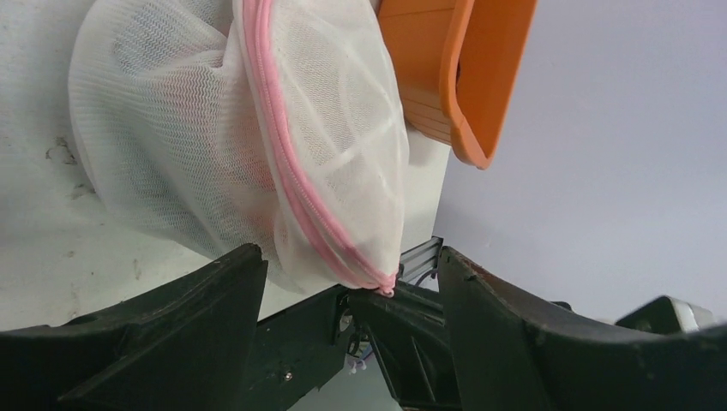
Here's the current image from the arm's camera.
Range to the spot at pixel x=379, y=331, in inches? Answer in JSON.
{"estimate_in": 7.8}
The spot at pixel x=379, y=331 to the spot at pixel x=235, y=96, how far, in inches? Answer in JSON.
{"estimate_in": 5.4}
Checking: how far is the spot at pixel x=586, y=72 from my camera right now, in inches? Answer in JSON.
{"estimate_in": 25.2}
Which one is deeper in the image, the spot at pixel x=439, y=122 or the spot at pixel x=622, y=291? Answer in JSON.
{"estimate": "spot at pixel x=622, y=291"}
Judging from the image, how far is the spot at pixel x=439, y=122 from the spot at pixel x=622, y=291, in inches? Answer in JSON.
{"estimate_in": 20.0}
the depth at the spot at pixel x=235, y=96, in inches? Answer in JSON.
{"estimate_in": 4.9}
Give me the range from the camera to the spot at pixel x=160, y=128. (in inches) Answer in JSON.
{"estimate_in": 5.0}
